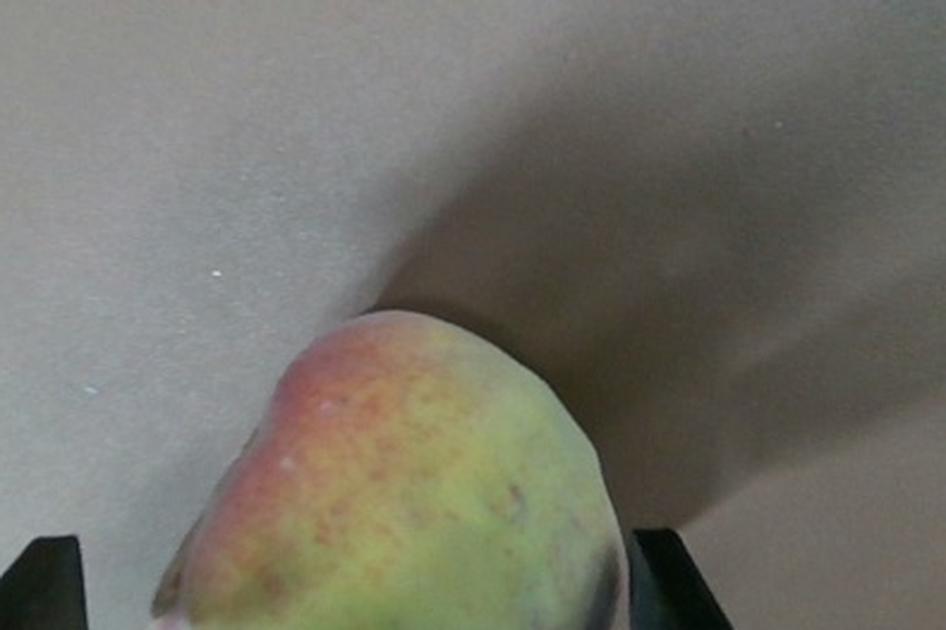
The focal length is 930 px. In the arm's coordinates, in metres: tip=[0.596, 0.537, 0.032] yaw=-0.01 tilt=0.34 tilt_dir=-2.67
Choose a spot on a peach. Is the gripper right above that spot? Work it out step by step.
Peach: at (384, 604)
Going straight down, the gripper lands at: (359, 549)
Gap right in the image ≈ 0.018 m
Gap up in the image ≈ 0.018 m (measured in the arm's xy plane; from this camera angle, the point appears below the landing spot)
Image right, in the arm's axes = (cos(yaw), sin(yaw)) = (cos(-0.01), sin(-0.01)) = (1.000, -0.010)
Image up, in the arm's axes = (-sin(yaw), cos(yaw)) = (0.010, 1.000)
Move = gap right × image right + gap up × image up = 0.018 × (1.000, -0.010) + 0.018 × (0.010, 1.000) = (0.018, 0.018) m
Target = tip + move = (0.596, 0.537) + (0.018, 0.018) = (0.614, 0.555) m
Length of the move = √(0.018² + 0.018²) = 0.025 m
Lined up (within 0.02 m)? 0.025 ≥ 0.02, so no
